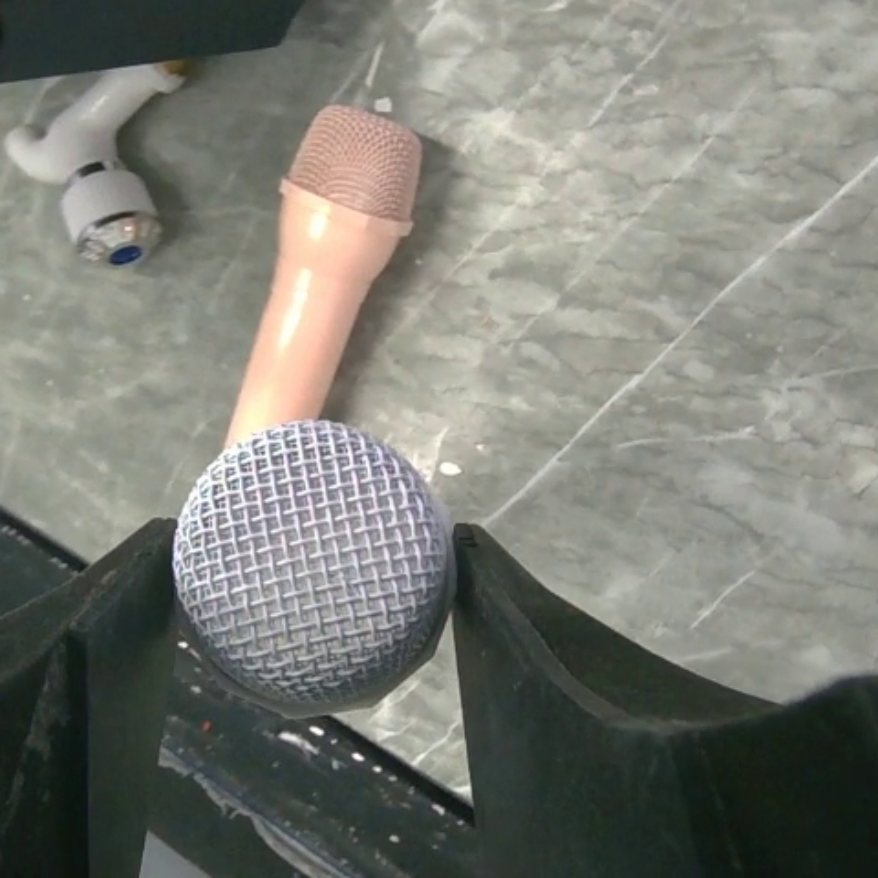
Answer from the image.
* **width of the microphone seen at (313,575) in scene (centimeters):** 4.5
